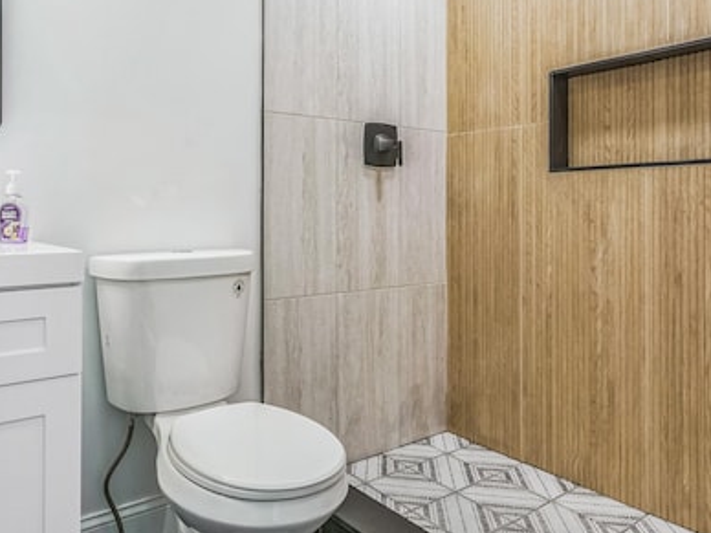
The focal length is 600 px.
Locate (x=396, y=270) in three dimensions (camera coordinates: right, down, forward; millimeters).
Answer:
(141, 8, 2270)

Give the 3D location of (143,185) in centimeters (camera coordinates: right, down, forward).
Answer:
(-61, -23, 164)

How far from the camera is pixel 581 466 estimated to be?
2.11 meters

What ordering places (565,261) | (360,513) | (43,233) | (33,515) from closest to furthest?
1. (33,515)
2. (43,233)
3. (360,513)
4. (565,261)

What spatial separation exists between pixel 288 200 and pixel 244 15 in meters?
0.61

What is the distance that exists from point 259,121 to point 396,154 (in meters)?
0.55

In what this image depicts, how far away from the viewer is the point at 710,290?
1.81m

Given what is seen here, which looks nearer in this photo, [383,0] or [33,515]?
[33,515]

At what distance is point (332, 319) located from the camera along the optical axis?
2.10 metres

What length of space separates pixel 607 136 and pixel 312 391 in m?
1.27

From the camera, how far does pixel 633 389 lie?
6.50 feet

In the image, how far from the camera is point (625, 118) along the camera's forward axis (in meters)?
1.99

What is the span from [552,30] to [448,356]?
4.14 ft

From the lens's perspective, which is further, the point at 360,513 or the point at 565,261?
the point at 565,261

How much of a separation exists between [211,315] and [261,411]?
0.91 feet

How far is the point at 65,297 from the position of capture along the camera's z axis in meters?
1.12

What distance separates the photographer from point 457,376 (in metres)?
2.47

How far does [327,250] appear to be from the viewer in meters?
2.06

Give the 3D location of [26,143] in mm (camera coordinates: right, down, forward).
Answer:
(-843, -313, 1419)

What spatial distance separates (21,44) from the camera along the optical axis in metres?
1.39

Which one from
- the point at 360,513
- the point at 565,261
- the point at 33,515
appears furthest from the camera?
the point at 565,261

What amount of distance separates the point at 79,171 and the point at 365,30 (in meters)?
1.14
